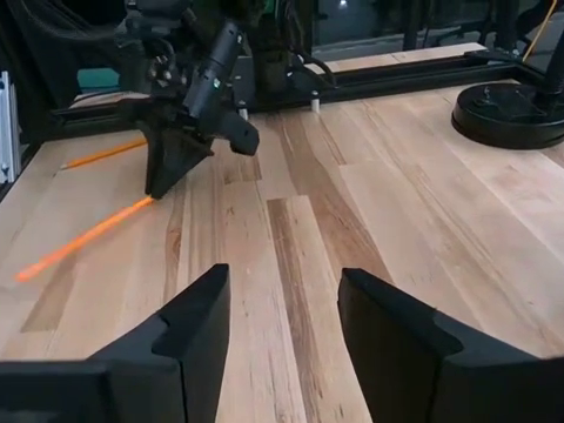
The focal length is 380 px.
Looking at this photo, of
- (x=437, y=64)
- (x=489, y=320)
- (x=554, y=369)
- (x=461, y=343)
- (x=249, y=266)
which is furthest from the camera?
(x=437, y=64)

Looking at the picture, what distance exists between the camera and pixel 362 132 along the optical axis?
1.669 ft

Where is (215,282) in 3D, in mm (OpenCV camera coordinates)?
(-16, 17, 89)

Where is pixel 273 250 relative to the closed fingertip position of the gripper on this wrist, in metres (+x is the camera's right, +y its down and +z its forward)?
(-0.011, 0.017, 0.237)

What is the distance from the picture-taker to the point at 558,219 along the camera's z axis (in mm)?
356

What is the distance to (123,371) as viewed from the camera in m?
0.036

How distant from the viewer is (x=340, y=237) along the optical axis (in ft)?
1.162

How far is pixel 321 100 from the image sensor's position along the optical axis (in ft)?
1.904

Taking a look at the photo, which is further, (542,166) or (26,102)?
(26,102)

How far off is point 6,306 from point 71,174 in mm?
215

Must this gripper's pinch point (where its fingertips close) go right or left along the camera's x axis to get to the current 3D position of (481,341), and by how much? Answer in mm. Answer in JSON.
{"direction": "right", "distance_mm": 31}

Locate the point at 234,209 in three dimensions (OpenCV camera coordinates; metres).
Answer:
(-0.051, -0.002, 0.397)

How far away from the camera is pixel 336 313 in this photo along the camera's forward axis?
0.291 m

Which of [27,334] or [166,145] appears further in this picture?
[166,145]

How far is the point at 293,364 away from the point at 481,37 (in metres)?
3.256

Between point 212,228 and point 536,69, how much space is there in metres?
0.511

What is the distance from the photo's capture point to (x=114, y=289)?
0.318 m

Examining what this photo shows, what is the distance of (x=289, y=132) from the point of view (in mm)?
523

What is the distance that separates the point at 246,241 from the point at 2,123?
386mm

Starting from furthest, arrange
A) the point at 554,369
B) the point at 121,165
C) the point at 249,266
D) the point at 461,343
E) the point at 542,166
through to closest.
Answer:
the point at 121,165 > the point at 542,166 > the point at 249,266 > the point at 461,343 > the point at 554,369

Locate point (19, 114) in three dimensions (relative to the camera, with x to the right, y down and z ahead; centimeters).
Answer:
(-38.0, -14.1, 51.8)

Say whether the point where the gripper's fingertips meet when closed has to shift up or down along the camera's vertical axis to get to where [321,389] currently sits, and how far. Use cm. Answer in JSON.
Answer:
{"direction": "down", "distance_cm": 9.5}

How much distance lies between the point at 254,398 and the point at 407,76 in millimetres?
531

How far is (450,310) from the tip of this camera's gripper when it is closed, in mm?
221

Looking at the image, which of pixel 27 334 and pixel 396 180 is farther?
pixel 396 180

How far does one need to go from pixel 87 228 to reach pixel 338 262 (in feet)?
0.855

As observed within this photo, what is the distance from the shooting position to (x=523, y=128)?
0.441m
